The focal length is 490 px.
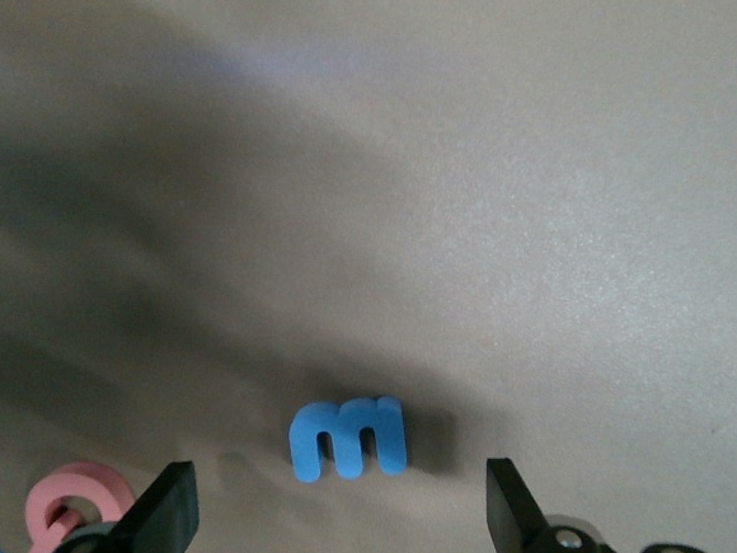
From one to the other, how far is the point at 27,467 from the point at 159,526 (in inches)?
2.95

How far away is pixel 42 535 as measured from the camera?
0.158m

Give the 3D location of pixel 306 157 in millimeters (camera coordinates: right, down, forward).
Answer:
(-19, -36, 149)

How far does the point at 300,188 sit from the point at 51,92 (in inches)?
3.12

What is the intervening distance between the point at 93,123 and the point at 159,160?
0.022 meters

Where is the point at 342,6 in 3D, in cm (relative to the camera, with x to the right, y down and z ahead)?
(-0.8, -7.8, 14.4)

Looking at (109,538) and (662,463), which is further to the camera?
(662,463)

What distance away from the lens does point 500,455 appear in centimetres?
16.1

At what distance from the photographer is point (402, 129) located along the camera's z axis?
0.148m

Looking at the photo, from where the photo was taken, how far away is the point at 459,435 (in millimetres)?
160

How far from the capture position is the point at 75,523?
163 millimetres

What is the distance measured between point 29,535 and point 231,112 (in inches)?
6.26

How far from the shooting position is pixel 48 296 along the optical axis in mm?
156

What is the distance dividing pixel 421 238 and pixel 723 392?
11.2 cm

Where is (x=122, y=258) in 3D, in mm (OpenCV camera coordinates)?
(-77, -6, 154)

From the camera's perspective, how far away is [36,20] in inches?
5.73

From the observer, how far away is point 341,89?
0.481 feet

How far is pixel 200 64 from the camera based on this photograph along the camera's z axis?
0.146 meters

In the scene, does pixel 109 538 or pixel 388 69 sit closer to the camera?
pixel 109 538

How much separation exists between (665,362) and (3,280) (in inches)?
8.40

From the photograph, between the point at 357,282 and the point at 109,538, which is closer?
the point at 109,538
